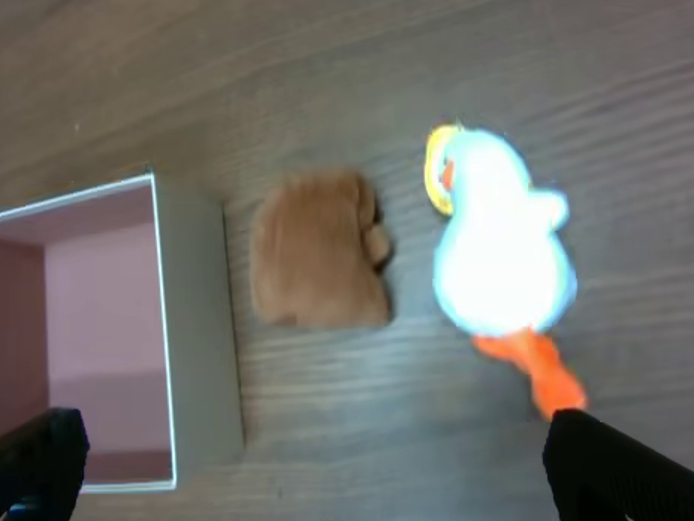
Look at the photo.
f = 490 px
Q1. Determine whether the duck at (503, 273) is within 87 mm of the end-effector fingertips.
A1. No

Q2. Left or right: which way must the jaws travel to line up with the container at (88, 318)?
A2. Left

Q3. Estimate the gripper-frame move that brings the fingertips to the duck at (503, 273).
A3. 0.103 m right, 0.044 m down, 0.162 m forward

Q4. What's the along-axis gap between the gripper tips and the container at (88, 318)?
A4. 0.288 m

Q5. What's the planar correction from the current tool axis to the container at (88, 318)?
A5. 0.192 m left, 0.150 m down

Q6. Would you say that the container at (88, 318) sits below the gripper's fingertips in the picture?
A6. No

